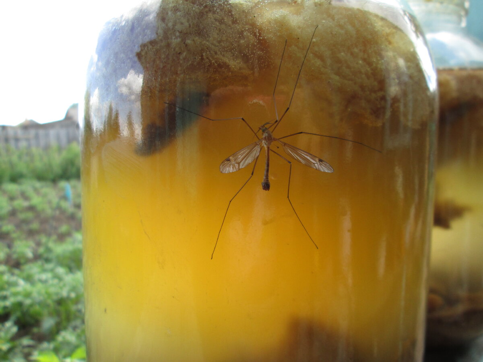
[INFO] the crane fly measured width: 5 cm.
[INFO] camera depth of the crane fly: 19 cm.
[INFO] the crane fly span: 8 cm.
